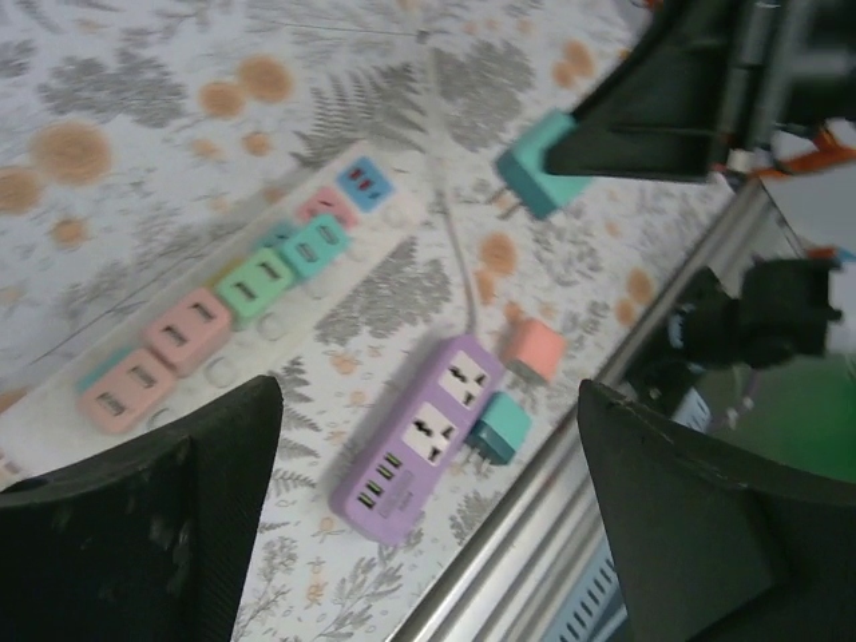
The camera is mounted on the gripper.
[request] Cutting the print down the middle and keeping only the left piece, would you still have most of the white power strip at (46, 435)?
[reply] yes
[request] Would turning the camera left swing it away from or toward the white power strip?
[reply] toward
